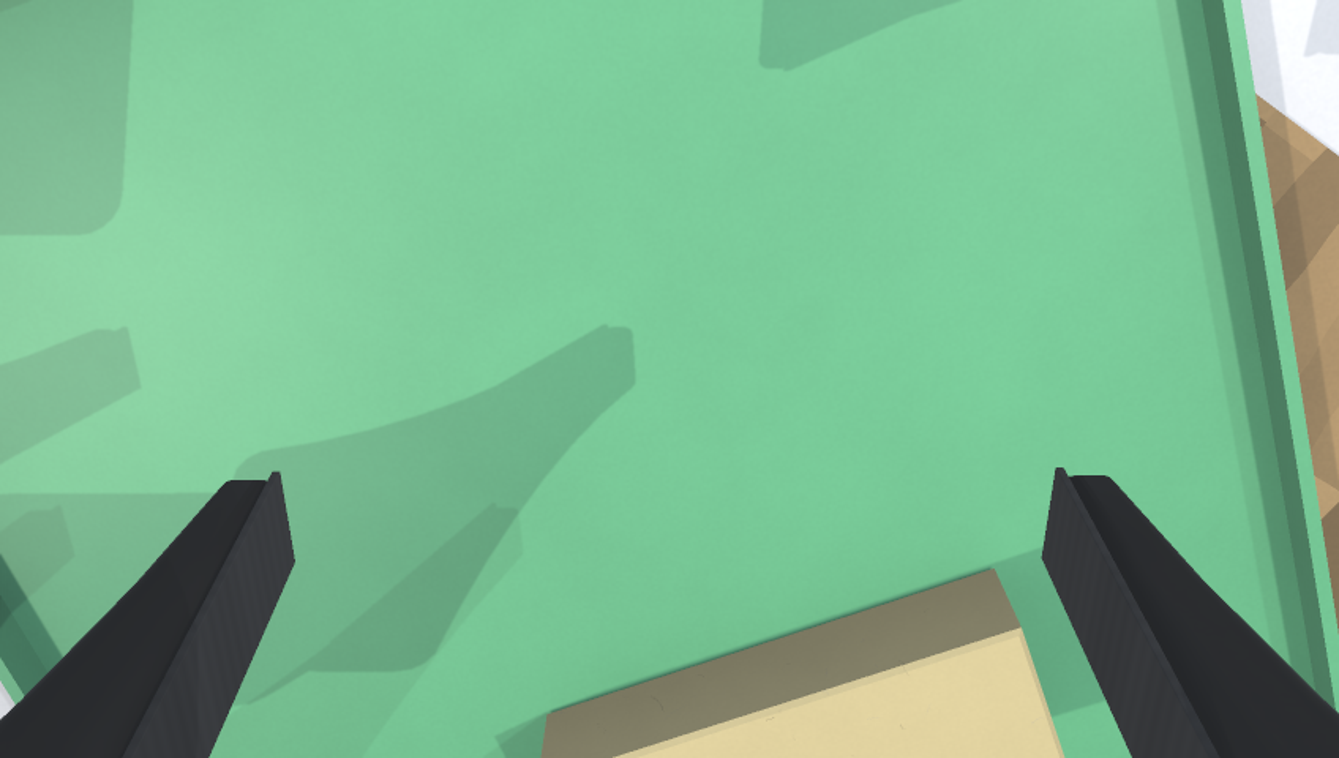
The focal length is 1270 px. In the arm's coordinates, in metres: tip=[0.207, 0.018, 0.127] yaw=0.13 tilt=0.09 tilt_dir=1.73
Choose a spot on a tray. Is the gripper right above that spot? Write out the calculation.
Tray: pixel (632, 333)
Going straight down, the gripper lands at: (668, 241)
Gap right in the picture ≈ -0.006 m
Gap up in the picture ≈ -0.015 m
Picture right, in the arm's axes = (cos(yaw), sin(yaw)) = (cos(0.13), sin(0.13)) = (0.992, 0.130)
Picture up, in the arm's axes = (-sin(yaw), cos(yaw)) = (-0.130, 0.992)
Move = gap right × picture right + gap up × picture up = -0.006 × (0.992, 0.130) + (-0.015) × (-0.130, 0.992) = (-0.004, -0.016) m
New position = tip + move = (0.207, 0.018) + (-0.004, -0.016) = (0.203, 0.002) m
Distance to move = √((-0.004)² + (-0.016)²) = 0.016 m
Lined up (within 0.02 m)? 0.016 < 0.02, so yes
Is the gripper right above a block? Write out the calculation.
Block: pixel (840, 692)
Going straight down, the gripper lands at: (668, 241)
Gap right in the picture ≈ 0.028 m
Gap up in the picture ≈ -0.070 m
Picture right, in the arm's axes = (cos(yaw), sin(yaw)) = (cos(0.13), sin(0.13)) = (0.992, 0.130)
Picture up, in the arm's axes = (-sin(yaw), cos(yaw)) = (-0.130, 0.992)
Move = gap right × picture right + gap up × picture up = 0.028 × (0.992, 0.130) + (-0.070) × (-0.130, 0.992) = (0.037, -0.066) m
New position = tip + move = (0.207, 0.018) + (0.037, -0.066) = (0.244, -0.048) m
Distance to move = √(0.037² + (-0.066)²) = 0.076 m
Lined up (within 0.02 m)? 0.076 ≥ 0.02, so no
